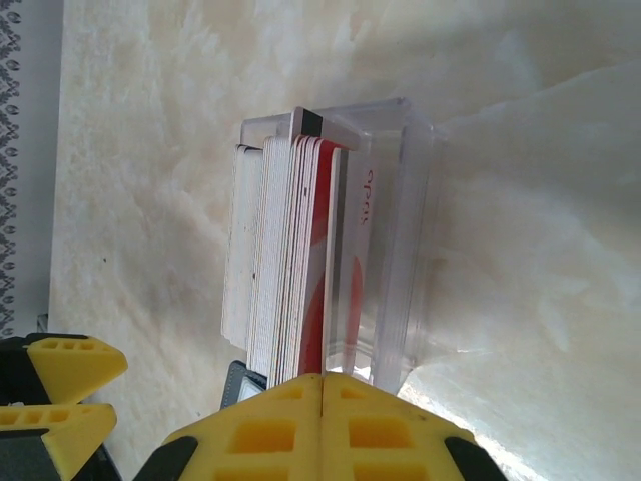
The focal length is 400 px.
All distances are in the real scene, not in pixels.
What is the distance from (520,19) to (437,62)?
0.108 feet

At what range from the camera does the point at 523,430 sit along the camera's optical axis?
0.479ft

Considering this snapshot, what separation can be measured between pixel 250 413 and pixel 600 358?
120 mm

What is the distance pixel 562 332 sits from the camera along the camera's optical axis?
0.446ft

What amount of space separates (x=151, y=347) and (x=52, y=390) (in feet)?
0.301

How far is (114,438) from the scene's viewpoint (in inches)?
17.54

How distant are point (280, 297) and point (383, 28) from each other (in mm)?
134

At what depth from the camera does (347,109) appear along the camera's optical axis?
0.189 meters

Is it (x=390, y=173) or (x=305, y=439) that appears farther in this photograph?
(x=390, y=173)

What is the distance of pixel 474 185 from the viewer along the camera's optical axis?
15.5 centimetres

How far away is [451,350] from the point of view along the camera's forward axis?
0.164 meters

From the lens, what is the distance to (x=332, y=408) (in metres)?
0.073

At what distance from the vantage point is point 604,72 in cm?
12.4

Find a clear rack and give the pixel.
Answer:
[417, 251]

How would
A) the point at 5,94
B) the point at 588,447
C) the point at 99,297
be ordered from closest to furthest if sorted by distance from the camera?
1. the point at 588,447
2. the point at 99,297
3. the point at 5,94

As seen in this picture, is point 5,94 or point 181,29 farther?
point 5,94

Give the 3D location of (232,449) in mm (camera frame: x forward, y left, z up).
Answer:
(64, 14, -33)

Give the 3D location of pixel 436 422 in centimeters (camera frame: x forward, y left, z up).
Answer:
(6.8, -2.0, -3.1)
